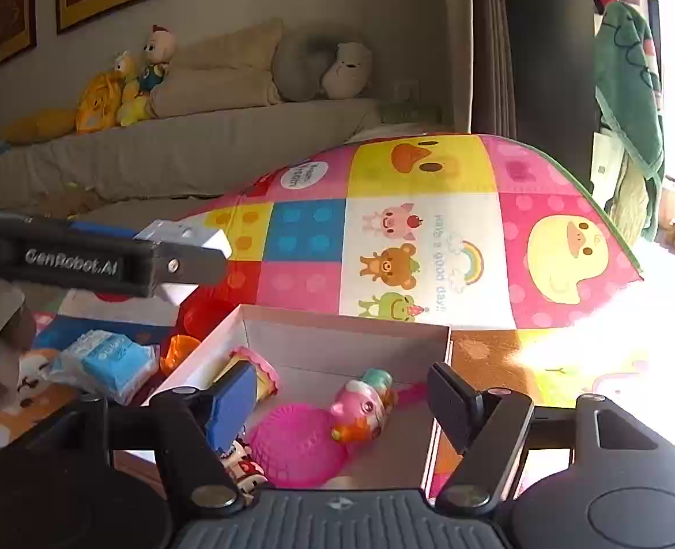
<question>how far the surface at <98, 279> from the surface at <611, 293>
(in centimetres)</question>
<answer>54.3 centimetres</answer>
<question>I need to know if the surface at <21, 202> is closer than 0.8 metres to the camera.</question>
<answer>No</answer>
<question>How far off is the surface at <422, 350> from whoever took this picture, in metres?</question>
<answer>0.358 metres</answer>
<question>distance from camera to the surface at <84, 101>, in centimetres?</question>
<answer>155.7 centimetres</answer>
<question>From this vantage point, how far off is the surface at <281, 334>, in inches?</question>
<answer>15.6 inches</answer>
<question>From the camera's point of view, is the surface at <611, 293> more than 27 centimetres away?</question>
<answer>Yes</answer>
